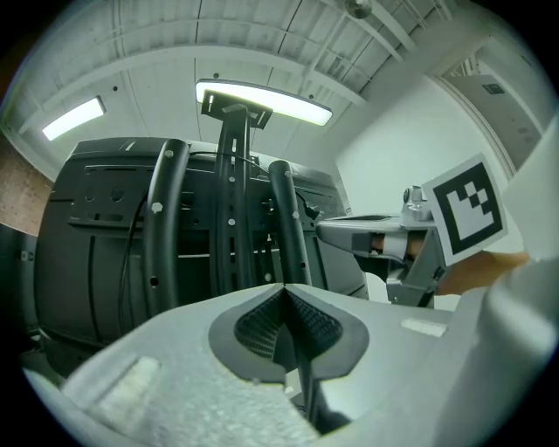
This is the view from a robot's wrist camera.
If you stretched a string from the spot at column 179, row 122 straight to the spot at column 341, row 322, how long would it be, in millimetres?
~2009 millimetres.

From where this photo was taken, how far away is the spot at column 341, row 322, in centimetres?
~4.9 centimetres.

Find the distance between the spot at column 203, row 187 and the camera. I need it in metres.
~0.217 metres.

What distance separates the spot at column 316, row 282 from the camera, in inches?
~14.3 inches.

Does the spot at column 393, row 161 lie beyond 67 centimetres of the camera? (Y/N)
Y.

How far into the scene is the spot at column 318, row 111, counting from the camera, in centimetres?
~93.1 centimetres.

